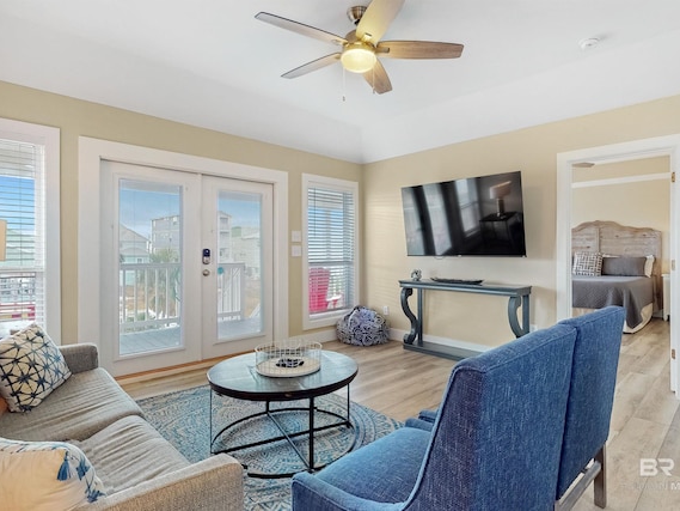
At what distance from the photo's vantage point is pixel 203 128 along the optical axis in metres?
3.85

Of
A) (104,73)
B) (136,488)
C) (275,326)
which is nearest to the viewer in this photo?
(136,488)

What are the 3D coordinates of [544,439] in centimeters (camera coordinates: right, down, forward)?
(60, 54, 114)

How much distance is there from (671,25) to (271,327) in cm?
424

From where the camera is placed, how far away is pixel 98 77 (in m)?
3.06

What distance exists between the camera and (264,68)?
10.8 ft

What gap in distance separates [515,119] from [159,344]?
4089mm

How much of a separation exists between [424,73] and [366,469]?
3182 mm

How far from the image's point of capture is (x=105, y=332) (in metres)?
3.39

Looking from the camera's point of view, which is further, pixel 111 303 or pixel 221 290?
pixel 221 290

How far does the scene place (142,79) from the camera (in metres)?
3.23

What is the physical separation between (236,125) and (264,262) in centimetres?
149

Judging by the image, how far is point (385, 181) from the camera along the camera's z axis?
5.14 metres

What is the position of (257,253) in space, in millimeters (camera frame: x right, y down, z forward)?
(-927, -27, 4368)

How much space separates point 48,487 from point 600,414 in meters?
1.86

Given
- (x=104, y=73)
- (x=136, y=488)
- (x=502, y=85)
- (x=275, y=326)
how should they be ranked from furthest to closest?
1. (x=275, y=326)
2. (x=502, y=85)
3. (x=104, y=73)
4. (x=136, y=488)

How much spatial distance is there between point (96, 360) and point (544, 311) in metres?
3.79

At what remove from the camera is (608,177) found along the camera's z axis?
7105 millimetres

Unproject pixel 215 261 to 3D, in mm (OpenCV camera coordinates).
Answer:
(-1282, 61, 4006)

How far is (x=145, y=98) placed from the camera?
3.37m

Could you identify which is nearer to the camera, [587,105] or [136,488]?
[136,488]

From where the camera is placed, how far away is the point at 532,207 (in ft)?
12.8

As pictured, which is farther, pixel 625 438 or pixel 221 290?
pixel 221 290
